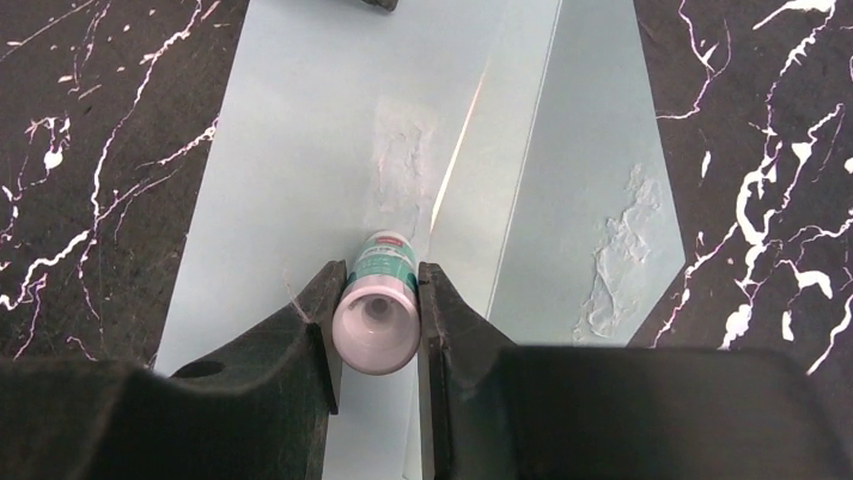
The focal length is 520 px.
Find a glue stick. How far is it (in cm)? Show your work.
Pixel: (377, 329)
Opposite edges: (339, 302), (416, 302)
Apparent span = 416 - 339 = 77 px
Actual span ≈ 1.8 cm
Distance = focal length * actual span / apparent span = 520 * 1.8 / 77 = 12.2 cm
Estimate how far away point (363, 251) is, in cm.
16.5
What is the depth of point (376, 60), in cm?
18.7
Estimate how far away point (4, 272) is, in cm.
17.9
